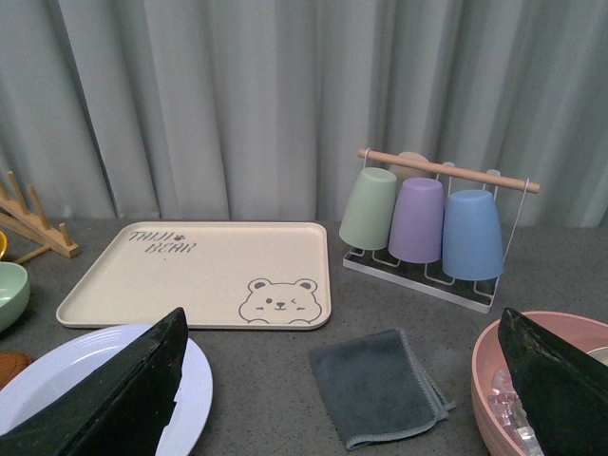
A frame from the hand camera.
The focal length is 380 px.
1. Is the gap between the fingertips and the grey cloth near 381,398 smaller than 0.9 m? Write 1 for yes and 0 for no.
1
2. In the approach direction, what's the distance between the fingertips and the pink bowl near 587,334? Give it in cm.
20.7 cm
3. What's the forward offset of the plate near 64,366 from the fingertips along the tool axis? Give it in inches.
8.3 in
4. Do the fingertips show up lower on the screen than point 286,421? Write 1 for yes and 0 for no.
0
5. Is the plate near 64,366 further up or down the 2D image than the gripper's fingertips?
down
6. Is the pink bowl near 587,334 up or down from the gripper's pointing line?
down
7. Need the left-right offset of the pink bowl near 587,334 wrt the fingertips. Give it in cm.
28.3 cm right
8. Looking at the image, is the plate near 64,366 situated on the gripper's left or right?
left
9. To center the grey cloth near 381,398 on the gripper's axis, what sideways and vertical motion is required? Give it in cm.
7.4 cm right and 28.7 cm down
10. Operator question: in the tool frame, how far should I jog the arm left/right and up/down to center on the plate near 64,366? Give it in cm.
27.7 cm left and 26.8 cm down
